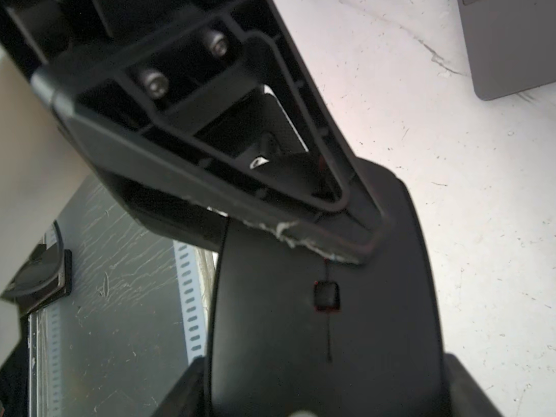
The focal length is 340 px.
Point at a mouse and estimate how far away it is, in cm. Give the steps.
Location: (327, 407)
Edge pixels: (210, 326), (440, 326)
Apparent span = 440 − 210 = 230 px
Real span ≈ 5.4 cm
Distance from the camera = focal length × real span ÷ apparent span = 340 × 5.4 ÷ 230 = 8.0 cm
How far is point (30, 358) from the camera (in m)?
0.648
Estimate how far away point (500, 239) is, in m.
0.274
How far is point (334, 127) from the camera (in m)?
0.108
